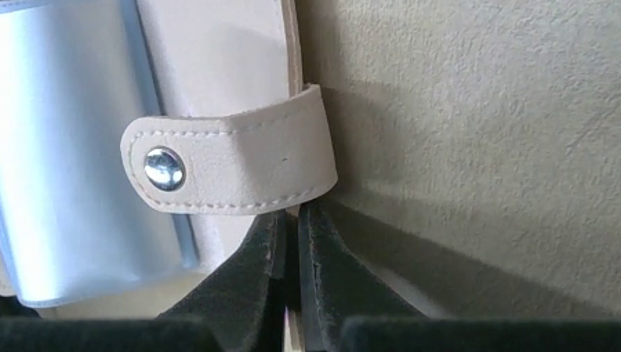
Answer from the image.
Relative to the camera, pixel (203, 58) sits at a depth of 158 mm.
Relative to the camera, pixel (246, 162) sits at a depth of 120 mm.
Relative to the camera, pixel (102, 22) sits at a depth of 170 mm.
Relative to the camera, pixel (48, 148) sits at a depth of 178 mm.
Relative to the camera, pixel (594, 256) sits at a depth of 107 mm.
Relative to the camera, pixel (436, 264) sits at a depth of 133 mm.
